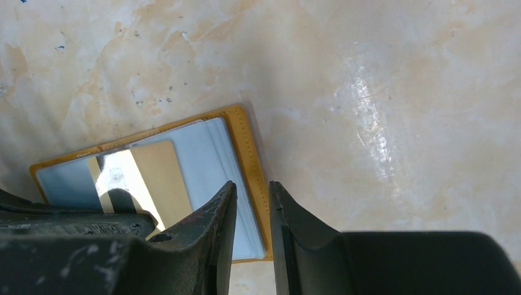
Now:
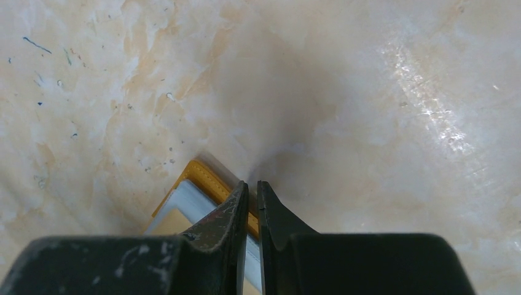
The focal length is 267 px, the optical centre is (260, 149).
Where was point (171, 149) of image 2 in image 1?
[170, 88]
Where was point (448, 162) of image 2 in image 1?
[410, 152]
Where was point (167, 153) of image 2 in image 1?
[165, 91]
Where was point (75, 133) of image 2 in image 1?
[62, 45]
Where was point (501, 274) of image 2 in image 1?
hidden
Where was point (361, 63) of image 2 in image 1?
[368, 54]
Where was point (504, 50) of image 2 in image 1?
[471, 75]
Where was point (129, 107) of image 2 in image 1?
[136, 34]
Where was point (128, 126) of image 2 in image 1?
[129, 54]
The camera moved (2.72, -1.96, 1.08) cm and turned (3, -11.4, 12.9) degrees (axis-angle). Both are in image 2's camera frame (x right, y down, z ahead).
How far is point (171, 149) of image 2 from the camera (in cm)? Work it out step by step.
Same point in image 1: (170, 88)
Lens distortion: small
Corrected for the turn = (170, 88) rotated by (-3, 11.4, -12.9) degrees = (217, 120)
Disparity in x = 217 - 171 = 46 px
Pixels from centre = 217 - 260 = -43 px
Depth = (focal length * move right - pixels from centre * move ahead) / disparity = (267 * 2.72 - (-43) * 1.08) / 46 = (726.24 - (-46.44)) / 46 = 772.68 / 46 = 16.8 cm
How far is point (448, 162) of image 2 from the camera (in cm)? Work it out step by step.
Same point in image 1: (410, 152)
Lens distortion: small
Corrected for the turn = (410, 152) rotated by (-3, 11.4, -12.9) degrees = (487, 122)
Disparity in y = 122 - 162 = -40 px
Pixels from centre = 122 - 149 = -27 px
Depth = (focal length * move down - pixels from centre * move ahead) / disparity = (267 * (-1.96) - (-27) * 1.08) / (-40) = (-523.32 - (-29.16)) / (-40) = -494.16 / (-40) = 12.4 cm
